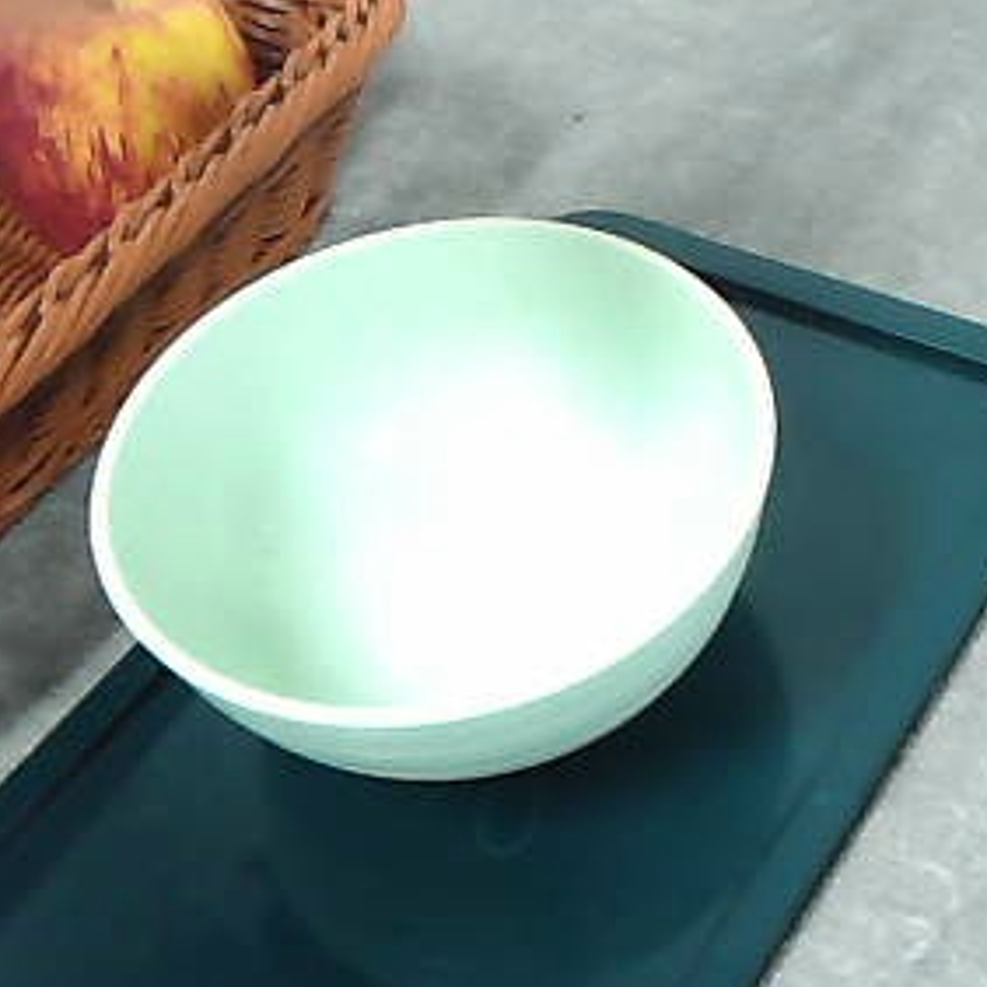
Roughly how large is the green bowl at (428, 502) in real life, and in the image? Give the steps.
Physical size ≈ 12.5 cm
Opposite edges: (92, 498), (764, 498)
Apparent size = 764 - 92 = 672 px
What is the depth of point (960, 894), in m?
0.312
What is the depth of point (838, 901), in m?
0.313
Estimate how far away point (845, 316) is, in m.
0.397
